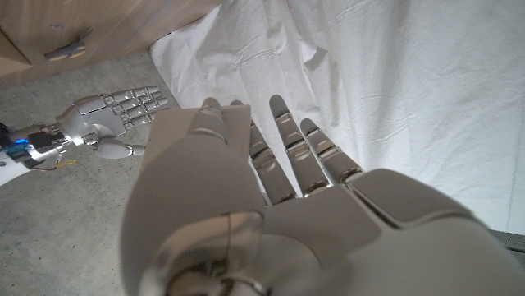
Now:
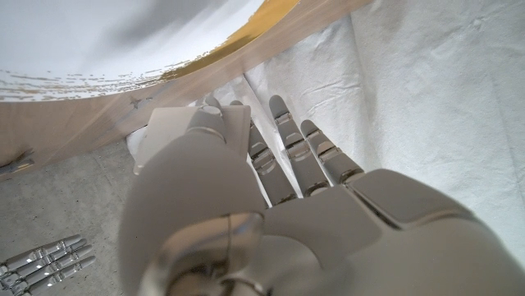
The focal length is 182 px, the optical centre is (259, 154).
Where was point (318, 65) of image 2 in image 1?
out of view
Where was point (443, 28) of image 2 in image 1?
out of view
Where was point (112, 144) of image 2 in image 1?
[137, 53]
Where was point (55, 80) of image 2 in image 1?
out of view
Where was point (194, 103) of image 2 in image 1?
[217, 10]
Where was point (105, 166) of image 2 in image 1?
[133, 75]
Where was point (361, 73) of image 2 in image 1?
out of view
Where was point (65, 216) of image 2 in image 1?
hidden
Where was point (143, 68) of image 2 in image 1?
out of view
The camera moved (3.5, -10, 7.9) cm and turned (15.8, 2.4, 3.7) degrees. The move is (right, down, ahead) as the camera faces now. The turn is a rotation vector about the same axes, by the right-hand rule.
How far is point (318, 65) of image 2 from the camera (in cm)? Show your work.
Match in image 1: out of view, so can't triangulate
Depth by eye: about 45.0 cm
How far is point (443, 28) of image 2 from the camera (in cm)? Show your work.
Match in image 1: out of view, so can't triangulate
Depth by eye: about 34.2 cm
